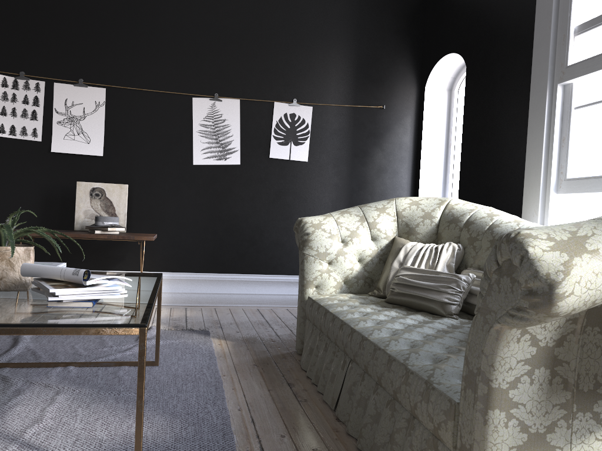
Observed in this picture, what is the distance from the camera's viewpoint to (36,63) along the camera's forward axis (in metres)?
4.80

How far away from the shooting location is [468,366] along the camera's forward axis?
57.3 inches

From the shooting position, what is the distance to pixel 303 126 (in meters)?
5.37

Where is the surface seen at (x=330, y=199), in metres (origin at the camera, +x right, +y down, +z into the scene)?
(0.31, -0.38, 5.49)

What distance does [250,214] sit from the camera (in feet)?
17.4

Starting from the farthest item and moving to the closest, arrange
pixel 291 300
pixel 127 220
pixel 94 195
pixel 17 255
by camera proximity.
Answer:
1. pixel 291 300
2. pixel 127 220
3. pixel 94 195
4. pixel 17 255

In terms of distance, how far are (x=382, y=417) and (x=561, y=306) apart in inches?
41.2

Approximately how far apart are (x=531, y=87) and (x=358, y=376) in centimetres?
248

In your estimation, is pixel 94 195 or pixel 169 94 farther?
pixel 169 94

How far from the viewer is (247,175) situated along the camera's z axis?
17.3 feet

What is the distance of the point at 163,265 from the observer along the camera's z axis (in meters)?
5.14

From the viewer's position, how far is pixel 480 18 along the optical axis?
15.0 ft

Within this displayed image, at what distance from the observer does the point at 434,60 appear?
212 inches

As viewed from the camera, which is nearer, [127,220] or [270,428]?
[270,428]

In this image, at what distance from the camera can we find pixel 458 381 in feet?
5.67

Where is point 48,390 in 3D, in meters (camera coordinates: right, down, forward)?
(-1.27, 0.78, 2.62)

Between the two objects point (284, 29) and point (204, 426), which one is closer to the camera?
point (204, 426)

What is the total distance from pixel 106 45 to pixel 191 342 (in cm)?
303

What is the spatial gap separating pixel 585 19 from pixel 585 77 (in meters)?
0.36

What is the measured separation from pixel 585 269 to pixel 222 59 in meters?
4.63

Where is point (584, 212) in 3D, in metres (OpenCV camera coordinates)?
(1.99, -0.17, 3.67)

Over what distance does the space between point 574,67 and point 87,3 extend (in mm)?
4195

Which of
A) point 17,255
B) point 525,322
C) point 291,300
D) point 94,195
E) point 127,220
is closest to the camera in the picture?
point 525,322
